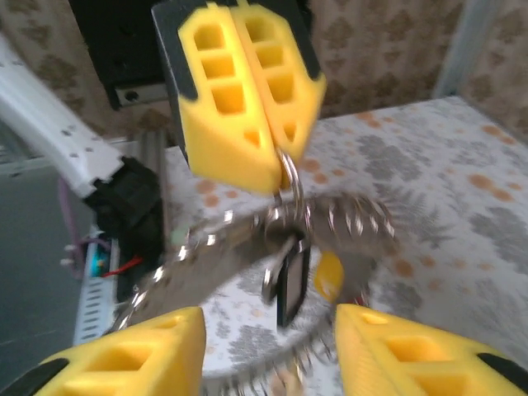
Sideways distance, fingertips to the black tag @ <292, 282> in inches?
right 0.3
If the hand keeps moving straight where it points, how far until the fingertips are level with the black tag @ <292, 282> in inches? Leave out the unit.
1.0
